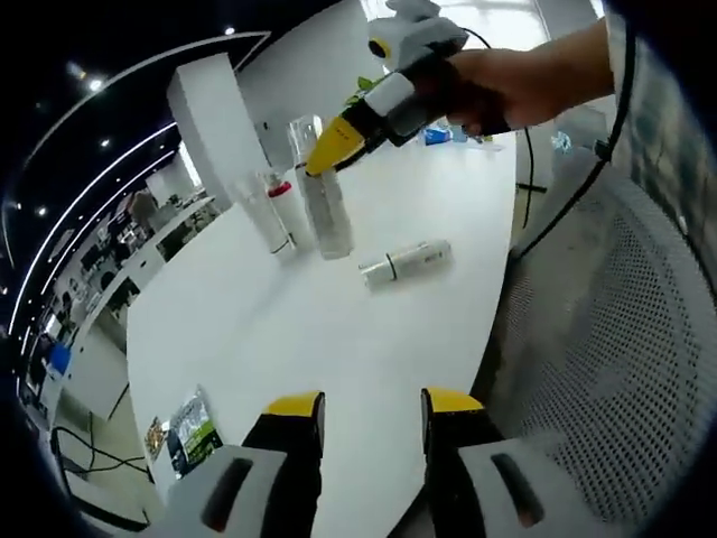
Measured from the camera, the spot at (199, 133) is 166cm away.
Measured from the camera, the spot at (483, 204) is 39cm away.
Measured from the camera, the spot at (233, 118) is 190cm away.
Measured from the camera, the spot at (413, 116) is 14cm away.
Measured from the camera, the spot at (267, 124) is 268cm away.
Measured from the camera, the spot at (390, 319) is 26cm away.
